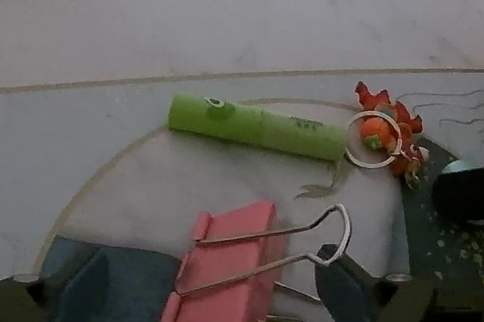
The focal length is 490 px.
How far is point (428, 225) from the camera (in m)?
0.197
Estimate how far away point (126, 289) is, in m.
0.158
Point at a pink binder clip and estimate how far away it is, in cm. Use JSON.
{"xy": [226, 279], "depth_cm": 14.7}
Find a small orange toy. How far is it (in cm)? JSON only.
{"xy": [375, 132], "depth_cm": 21.8}
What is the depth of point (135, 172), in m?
0.193
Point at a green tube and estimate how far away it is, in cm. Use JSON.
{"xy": [201, 115], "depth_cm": 20.4}
